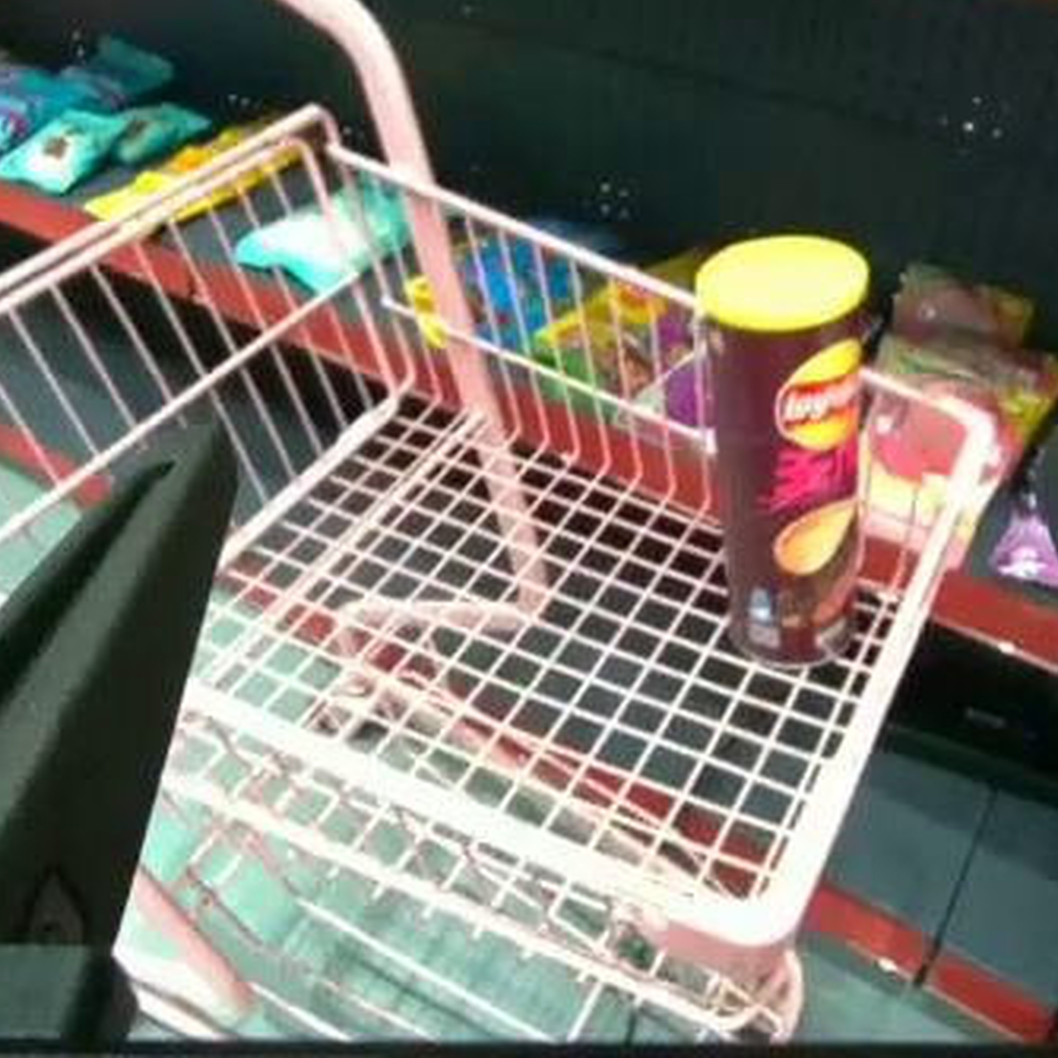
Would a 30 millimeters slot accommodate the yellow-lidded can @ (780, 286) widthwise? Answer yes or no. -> No
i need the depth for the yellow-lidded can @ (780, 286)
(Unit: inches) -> Roughly 16.5 inches
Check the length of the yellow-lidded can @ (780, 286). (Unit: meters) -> Roughly 0.209 meters
